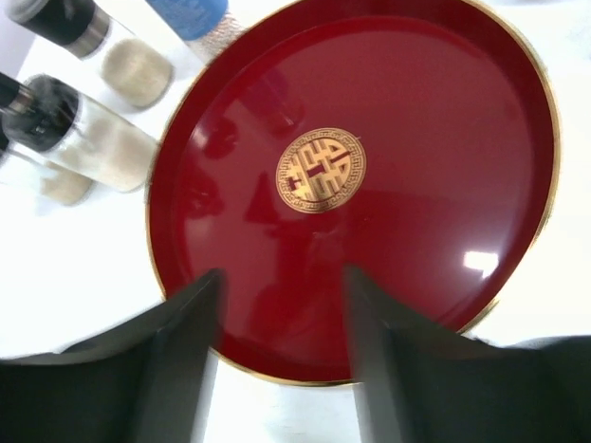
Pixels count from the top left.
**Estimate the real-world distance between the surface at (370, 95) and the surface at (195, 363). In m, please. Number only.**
0.244

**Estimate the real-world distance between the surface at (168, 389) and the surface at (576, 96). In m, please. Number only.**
0.274

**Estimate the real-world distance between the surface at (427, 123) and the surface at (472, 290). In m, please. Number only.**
0.118

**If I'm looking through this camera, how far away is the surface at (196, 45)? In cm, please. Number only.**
34.3

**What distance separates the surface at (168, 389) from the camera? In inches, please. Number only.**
3.2

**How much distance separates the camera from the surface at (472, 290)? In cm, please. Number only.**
21.4

